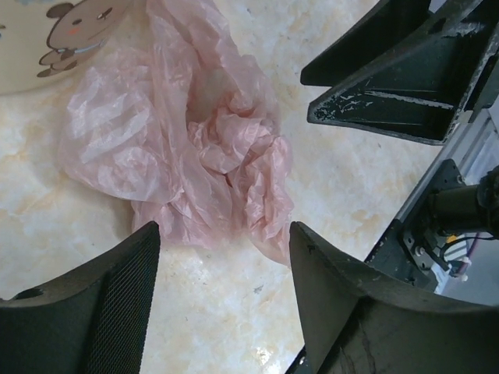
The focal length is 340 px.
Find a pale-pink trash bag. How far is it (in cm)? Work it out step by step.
Location: (174, 144)
Endpoints: (71, 99), (284, 138)
Size in the image = √((284 - 71)² + (138 - 99)²) = 217 px
Actual size ≈ 13.9 cm
Distance = focal length · actual size / size in the image = 340 · 13.9 / 217 = 21.8 cm
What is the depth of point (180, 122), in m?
0.226
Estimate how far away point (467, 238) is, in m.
0.487
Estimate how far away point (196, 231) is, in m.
0.245
